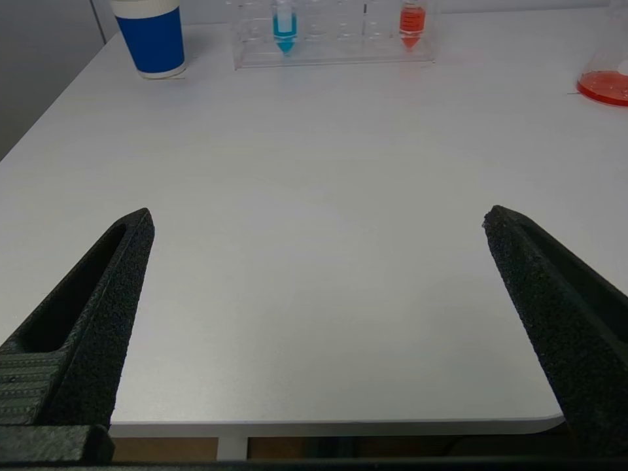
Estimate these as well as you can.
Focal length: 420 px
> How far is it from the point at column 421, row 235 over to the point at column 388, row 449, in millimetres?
About 140 mm.
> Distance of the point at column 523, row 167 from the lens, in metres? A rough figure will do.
About 0.35 m.
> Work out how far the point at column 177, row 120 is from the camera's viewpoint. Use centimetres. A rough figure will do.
About 42 cm.
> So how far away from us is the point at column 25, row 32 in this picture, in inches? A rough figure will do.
About 27 in.
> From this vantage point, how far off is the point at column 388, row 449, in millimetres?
About 224 mm.
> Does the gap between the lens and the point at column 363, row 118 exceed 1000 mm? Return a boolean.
False
